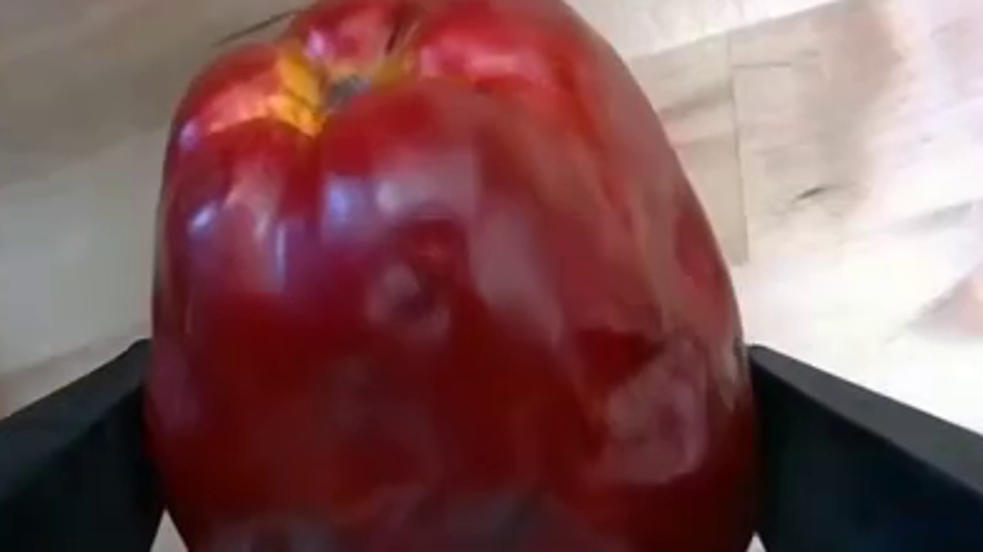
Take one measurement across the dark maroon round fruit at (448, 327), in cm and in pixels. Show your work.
Real size ≈ 6.2 cm
Edge pixels: (154, 327), (741, 327)
Apparent size = 741 - 154 = 587 px
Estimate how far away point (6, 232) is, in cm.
13.5
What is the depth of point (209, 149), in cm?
8.0
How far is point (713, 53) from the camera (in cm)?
12.2
